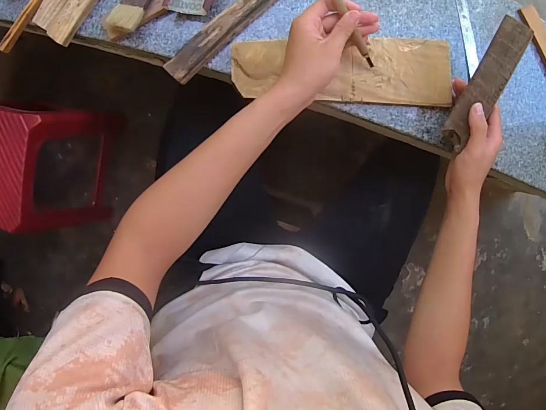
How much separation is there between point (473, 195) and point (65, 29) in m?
0.64

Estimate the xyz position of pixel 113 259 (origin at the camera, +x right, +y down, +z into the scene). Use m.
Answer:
(-0.170, 0.061, 0.352)

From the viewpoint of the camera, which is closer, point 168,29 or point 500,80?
point 500,80

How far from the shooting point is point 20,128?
0.64 meters

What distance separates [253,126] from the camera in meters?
0.38

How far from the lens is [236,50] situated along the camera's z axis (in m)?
0.44

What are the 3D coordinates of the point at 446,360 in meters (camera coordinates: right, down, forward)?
(0.226, 0.214, 0.405)

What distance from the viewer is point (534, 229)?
1253mm

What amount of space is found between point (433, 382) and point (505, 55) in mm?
430

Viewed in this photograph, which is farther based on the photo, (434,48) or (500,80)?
(434,48)

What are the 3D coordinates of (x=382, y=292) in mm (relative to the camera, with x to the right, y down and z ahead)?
(186, 154, 585)

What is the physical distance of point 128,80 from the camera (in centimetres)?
107.6

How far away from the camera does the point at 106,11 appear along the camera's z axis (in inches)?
17.43

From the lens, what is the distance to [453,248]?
437 mm

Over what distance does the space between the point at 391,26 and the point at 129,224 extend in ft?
1.45

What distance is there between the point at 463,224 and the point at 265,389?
33.4cm

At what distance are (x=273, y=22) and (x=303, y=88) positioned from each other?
151 mm

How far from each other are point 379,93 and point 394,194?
0.21m

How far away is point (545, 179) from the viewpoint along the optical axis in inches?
19.69

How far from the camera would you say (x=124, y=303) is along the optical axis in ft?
0.94
